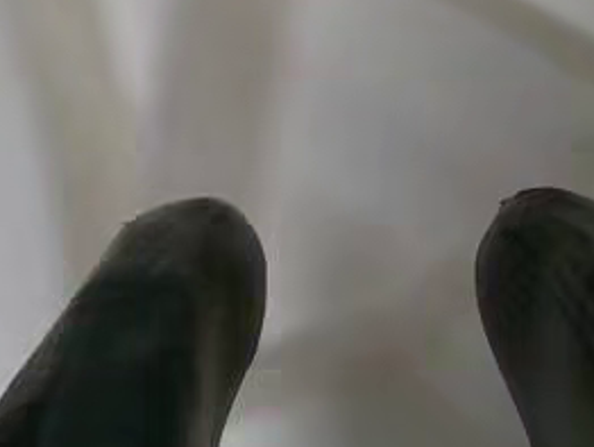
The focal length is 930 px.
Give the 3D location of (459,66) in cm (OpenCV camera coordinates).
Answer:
(2.3, -2.2, 12.9)

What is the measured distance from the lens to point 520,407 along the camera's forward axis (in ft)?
0.294

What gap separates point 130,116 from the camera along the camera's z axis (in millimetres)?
156

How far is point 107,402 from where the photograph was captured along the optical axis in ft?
0.209

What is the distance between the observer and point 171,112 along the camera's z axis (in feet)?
0.504

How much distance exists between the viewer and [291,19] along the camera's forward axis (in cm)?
14.6

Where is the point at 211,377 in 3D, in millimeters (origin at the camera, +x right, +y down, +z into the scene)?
(-7, 12, 76)

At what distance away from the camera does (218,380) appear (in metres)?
0.078

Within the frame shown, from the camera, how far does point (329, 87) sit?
0.460 ft

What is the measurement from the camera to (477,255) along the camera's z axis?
0.110m

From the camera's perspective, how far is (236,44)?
151 mm

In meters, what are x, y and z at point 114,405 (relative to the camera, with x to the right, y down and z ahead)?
(-0.012, 0.012, 0.063)
